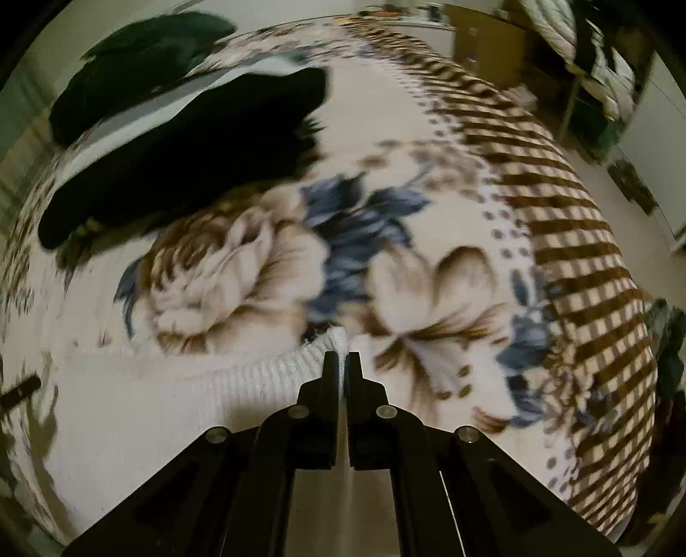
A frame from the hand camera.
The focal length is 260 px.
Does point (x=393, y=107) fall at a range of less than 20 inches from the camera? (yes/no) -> Yes.
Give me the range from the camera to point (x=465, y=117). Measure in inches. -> Roughly 10.9 inches.
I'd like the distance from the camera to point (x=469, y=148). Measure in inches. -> Close to 10.1 inches.
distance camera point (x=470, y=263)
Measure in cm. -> 21.0 centimeters, roughly.
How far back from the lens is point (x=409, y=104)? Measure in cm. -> 29.4 centimeters from the camera.
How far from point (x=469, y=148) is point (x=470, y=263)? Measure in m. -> ~0.158 meters
